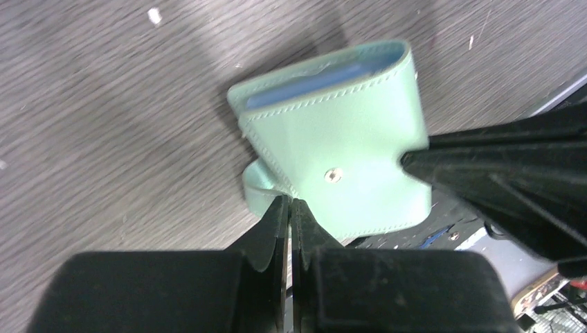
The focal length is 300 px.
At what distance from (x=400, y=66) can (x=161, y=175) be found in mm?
114

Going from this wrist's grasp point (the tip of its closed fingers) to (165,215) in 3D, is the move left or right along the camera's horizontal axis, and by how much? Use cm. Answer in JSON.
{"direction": "left", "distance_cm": 6.2}

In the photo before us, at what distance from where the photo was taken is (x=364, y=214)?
0.545 ft

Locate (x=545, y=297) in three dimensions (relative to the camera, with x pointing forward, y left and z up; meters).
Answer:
(0.574, -0.488, -0.253)

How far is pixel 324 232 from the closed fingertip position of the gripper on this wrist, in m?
0.05

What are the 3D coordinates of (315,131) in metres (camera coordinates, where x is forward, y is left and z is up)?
(0.131, -0.010, 0.016)

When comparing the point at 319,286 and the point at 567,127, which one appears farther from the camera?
the point at 567,127

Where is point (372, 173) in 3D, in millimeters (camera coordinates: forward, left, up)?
(148, -39, -3)

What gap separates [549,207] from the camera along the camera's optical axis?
0.398ft

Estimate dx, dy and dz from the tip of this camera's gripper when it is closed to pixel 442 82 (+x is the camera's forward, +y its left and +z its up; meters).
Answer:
(0.047, -0.102, 0.074)

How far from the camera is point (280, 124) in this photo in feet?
0.42

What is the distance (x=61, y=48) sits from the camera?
0.341ft

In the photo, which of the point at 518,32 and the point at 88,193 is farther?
the point at 518,32

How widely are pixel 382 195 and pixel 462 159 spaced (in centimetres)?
4.3

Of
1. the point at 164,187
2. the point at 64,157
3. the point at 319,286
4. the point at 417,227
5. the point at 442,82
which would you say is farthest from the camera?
the point at 417,227

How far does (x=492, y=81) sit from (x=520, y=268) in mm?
372

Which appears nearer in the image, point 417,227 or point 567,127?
point 567,127

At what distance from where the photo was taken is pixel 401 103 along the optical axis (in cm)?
12.1

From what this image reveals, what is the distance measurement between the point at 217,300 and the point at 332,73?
4.27 inches

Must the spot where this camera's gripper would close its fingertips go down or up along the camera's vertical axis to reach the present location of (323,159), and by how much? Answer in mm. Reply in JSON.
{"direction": "up", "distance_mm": 22}

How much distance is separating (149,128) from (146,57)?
30 millimetres

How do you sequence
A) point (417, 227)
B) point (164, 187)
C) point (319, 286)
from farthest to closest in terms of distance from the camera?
point (417, 227)
point (164, 187)
point (319, 286)

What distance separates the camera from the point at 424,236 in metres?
0.28

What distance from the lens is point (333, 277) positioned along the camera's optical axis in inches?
1.27

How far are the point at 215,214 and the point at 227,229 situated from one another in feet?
0.05

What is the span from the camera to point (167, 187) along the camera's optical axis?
145 mm

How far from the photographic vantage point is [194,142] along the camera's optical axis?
0.14 m
